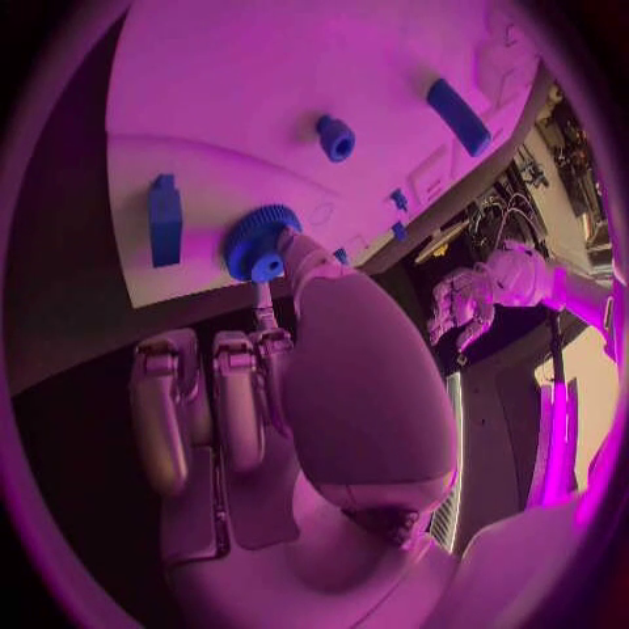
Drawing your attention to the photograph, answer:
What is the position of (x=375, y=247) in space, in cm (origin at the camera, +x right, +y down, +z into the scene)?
(12.7, -10.5, 32.1)

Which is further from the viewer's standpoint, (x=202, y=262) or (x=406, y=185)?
(x=406, y=185)

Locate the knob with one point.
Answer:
(261, 241)

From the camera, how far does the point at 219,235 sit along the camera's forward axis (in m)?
0.10

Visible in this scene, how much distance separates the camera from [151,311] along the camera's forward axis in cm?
12.0

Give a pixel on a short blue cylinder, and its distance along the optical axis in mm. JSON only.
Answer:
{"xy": [336, 136], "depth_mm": 54}

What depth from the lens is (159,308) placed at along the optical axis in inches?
4.92

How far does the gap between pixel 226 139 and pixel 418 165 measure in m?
0.18

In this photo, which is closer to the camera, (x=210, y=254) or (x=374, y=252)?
(x=210, y=254)

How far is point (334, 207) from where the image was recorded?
0.14 m

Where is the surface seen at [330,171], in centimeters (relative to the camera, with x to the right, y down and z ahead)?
(1.3, -7.2, 9.6)

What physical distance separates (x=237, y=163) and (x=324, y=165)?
0.05 meters

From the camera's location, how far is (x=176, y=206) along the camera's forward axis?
0.170 ft

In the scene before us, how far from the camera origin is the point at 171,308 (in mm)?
138

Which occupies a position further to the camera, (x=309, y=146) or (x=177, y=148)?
(x=309, y=146)

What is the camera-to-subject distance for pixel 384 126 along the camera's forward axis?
7.9cm

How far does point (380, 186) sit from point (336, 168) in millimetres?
74

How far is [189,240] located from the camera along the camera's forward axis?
0.09 metres

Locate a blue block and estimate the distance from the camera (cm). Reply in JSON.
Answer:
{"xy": [167, 218], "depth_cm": 4.9}
